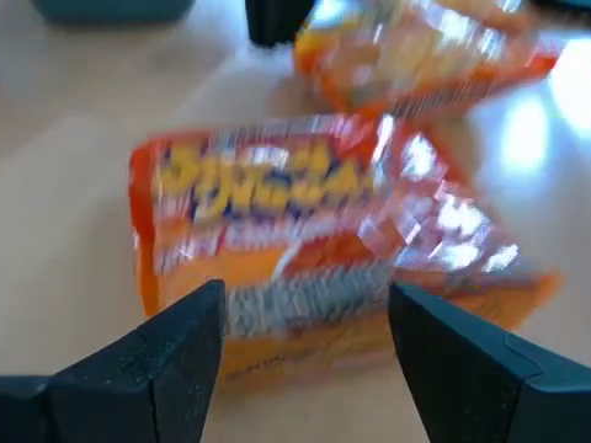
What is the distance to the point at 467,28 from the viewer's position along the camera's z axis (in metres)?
0.245

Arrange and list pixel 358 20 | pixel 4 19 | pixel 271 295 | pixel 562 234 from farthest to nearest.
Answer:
pixel 4 19, pixel 358 20, pixel 562 234, pixel 271 295

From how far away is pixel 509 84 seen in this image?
0.795ft

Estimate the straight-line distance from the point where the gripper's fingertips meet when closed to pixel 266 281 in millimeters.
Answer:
20

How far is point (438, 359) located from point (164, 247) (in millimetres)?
86

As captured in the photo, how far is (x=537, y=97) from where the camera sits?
29.9 centimetres

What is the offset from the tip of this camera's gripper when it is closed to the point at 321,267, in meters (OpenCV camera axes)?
(0.006, -0.005, 0.021)

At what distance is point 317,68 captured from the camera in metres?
0.237

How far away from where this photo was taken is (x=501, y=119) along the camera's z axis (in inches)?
10.71

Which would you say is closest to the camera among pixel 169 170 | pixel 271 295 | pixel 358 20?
pixel 271 295

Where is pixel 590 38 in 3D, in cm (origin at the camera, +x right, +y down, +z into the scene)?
(27.3, -17.0, 38.9)

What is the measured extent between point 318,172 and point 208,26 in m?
0.225

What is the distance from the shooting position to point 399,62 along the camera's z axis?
0.737ft

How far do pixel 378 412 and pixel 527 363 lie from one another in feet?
0.271

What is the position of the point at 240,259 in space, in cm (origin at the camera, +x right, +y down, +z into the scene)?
(-1.8, 1.2, 12.9)

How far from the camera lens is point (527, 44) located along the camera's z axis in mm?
247

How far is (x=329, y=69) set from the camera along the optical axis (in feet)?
0.759

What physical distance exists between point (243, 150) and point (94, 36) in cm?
20.6

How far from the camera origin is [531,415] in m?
0.058

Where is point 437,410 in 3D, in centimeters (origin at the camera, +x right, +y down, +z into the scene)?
(2.9, 3.9, 8.3)

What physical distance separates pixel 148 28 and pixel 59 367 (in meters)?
0.267

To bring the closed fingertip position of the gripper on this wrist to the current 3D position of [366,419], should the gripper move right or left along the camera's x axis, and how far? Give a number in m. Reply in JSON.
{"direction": "right", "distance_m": 0.021}

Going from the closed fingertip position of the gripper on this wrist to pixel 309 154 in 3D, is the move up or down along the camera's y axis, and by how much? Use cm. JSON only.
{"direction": "up", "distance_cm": 4.8}

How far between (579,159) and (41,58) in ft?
1.152

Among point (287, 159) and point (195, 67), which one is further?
point (195, 67)

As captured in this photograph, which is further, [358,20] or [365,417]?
[358,20]

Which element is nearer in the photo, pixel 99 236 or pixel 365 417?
pixel 365 417
